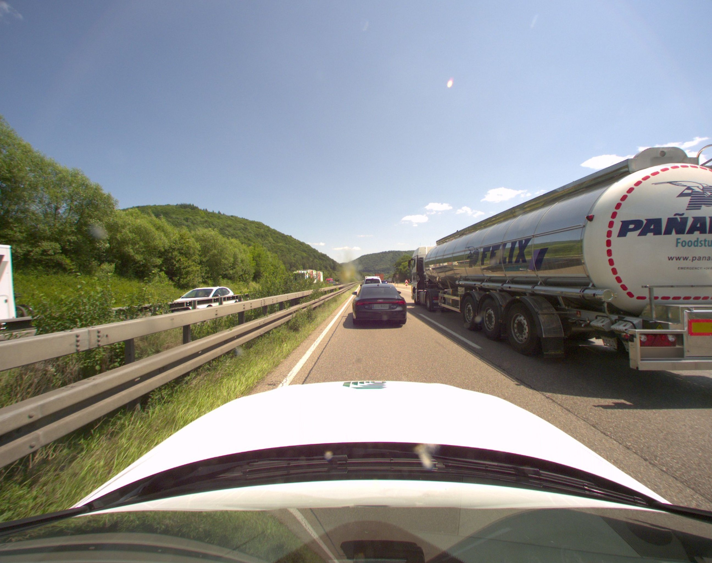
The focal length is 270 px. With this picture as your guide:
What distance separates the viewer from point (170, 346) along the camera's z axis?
3.47 metres

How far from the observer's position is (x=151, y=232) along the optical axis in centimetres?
3028

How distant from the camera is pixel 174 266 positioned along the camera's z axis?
36752 millimetres

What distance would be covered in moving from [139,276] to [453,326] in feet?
127

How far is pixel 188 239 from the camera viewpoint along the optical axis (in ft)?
125

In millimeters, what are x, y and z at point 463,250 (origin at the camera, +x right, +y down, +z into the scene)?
(3413, -957, 8866)

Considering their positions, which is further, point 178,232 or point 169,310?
point 178,232

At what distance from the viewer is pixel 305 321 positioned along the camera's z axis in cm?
835

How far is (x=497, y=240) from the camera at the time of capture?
21.4ft

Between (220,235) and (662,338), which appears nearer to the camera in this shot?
(662,338)

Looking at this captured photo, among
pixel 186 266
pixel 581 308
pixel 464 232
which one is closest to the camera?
pixel 581 308

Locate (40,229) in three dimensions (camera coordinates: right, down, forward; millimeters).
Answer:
(-24476, -3754, 20350)

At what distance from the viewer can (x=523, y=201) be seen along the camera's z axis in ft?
21.2

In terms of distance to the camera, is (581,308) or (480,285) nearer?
(581,308)

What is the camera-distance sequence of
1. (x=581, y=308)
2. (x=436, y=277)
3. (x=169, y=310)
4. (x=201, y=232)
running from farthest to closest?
(x=201, y=232), (x=436, y=277), (x=581, y=308), (x=169, y=310)

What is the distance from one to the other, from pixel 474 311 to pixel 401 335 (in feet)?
7.62

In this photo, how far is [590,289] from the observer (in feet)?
12.6

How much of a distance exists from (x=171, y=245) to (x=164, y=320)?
39938mm

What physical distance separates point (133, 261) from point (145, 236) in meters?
4.83

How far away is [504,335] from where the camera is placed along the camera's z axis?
19.8 feet

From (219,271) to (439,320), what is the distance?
4613 cm

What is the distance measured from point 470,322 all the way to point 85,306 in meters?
8.18

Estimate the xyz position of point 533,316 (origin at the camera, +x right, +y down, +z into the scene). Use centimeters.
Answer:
(324, 68, 500)
